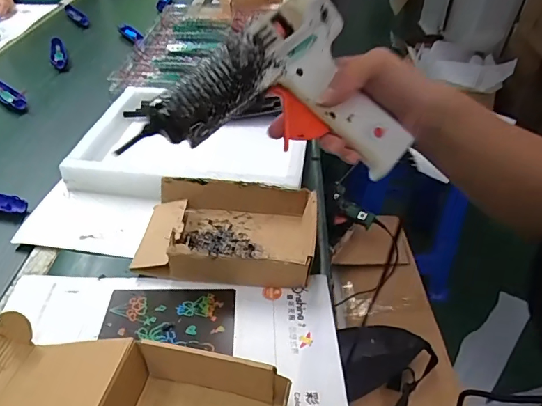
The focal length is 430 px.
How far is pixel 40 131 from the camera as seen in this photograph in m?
0.821

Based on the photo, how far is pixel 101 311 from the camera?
46.7 centimetres

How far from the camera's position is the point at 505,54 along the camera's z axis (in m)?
1.677

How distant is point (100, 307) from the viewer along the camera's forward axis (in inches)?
18.59

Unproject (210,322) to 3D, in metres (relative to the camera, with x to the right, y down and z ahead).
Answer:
(-0.067, 0.132, 0.463)

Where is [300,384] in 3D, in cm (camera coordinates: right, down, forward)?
(2.8, 17.5, 40.5)

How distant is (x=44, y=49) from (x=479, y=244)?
1.256 m

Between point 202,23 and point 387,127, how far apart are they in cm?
89.1

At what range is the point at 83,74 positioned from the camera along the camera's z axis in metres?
0.952

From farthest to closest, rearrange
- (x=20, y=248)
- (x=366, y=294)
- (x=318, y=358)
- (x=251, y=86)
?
1. (x=366, y=294)
2. (x=20, y=248)
3. (x=318, y=358)
4. (x=251, y=86)

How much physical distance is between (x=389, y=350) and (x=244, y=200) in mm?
471

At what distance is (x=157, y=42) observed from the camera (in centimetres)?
101.9

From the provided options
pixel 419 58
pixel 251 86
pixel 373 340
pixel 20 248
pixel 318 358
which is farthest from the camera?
pixel 419 58

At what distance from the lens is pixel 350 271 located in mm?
1048

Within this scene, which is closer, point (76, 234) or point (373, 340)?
point (76, 234)

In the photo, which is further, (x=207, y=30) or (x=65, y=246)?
(x=207, y=30)

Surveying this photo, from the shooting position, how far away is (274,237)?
567mm

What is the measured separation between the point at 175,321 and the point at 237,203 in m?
0.195

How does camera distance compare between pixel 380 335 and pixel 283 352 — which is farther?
pixel 380 335

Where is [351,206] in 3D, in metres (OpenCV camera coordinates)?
(0.204, 0.011, 1.108)

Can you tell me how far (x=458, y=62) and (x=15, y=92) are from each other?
1.673 metres

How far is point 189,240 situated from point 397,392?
1.677ft

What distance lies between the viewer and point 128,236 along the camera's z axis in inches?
22.10
